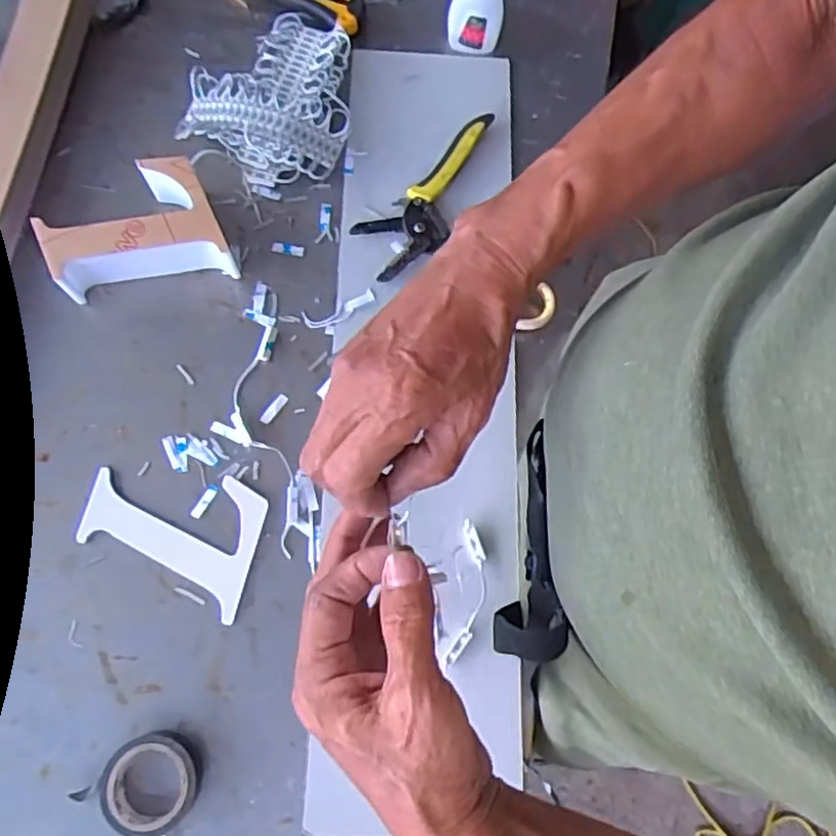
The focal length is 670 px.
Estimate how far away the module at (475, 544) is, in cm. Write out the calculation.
Edge pixels: (464, 521), (482, 567)
True size: about 3.5 cm
Apparent size = sqrt((482 - 464)^2 + (567 - 521)^2) = 49 px
Depth = focal length * true size / apparent size = 670 * 3.5 / 49 = 47.9 cm
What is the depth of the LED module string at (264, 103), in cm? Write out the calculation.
Edge pixels: (285, 12), (285, 185)
True size: about 14.4 cm
Apparent size = 185 - 12 = 173 px
Depth = focal length * true size / apparent size = 670 * 14.4 / 173 = 55.8 cm
